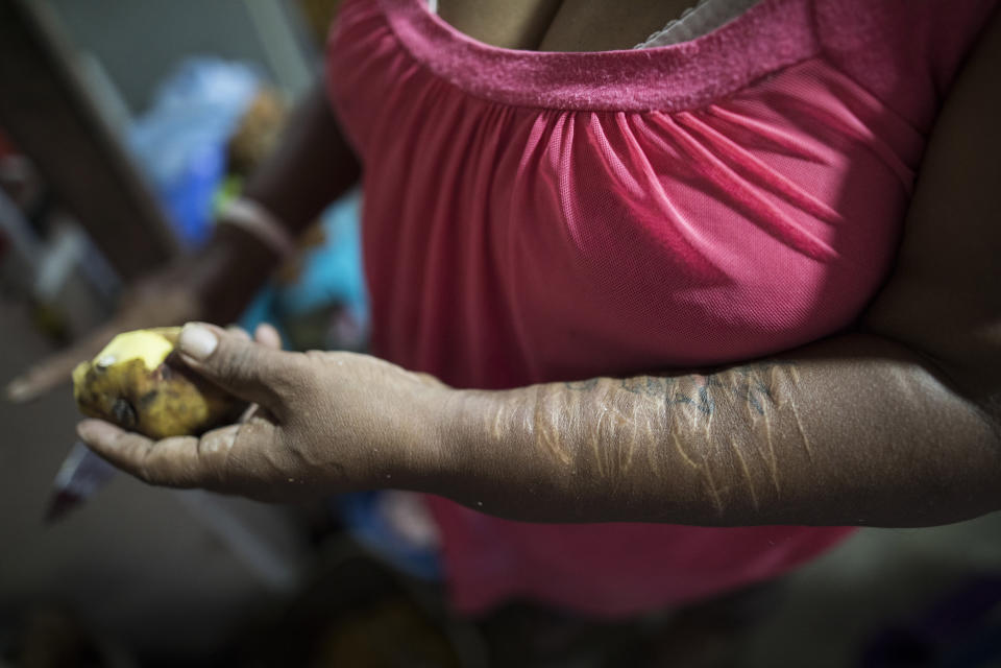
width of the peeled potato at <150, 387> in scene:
5 centimeters.
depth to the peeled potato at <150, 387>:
34 centimeters.
